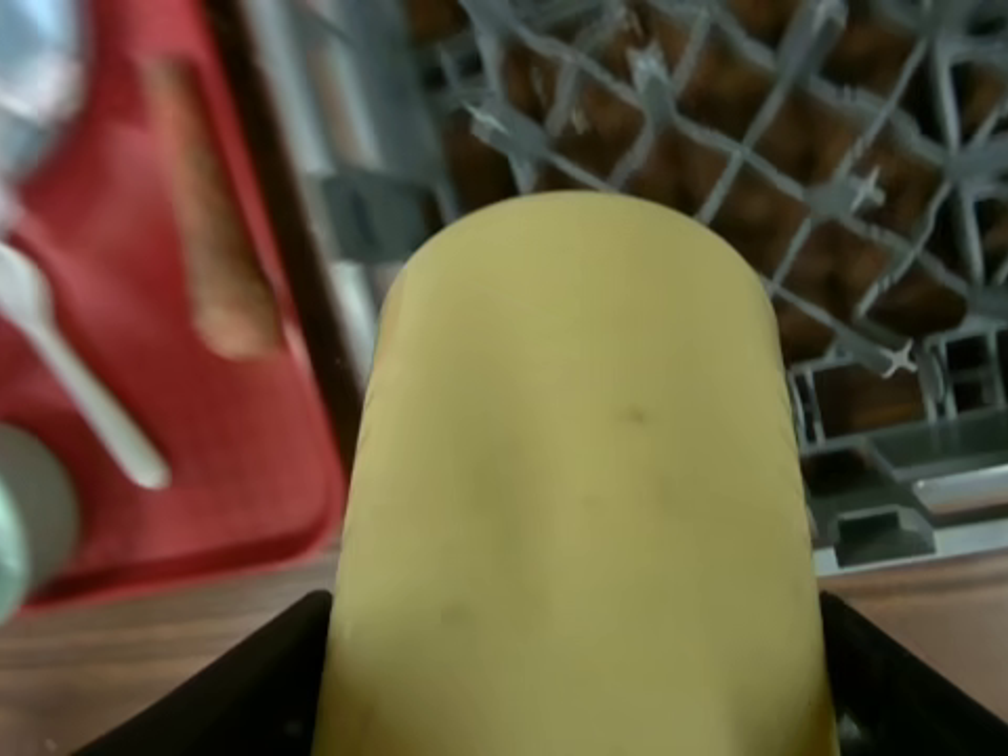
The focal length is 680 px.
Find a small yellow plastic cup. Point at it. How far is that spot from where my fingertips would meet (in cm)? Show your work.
Where the fingertips would meet: at (566, 626), depth ≈ 9.5 cm
Small yellow plastic cup: at (576, 421), depth ≈ 7.8 cm
Ahead = object depth - fingertip depth = 7.8 - 9.5 = -1.7 cm
Right of the fingertips ≈ 0.1 cm
Down from the fingertips ≈ -3.0 cm
Distance = √(ahead² + right² + down²) = √((-1.7)² + 0.1² + (-3.0)²) = 3.4 cm
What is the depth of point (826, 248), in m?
0.283
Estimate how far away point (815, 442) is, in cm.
29.1
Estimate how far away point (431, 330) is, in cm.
9.1
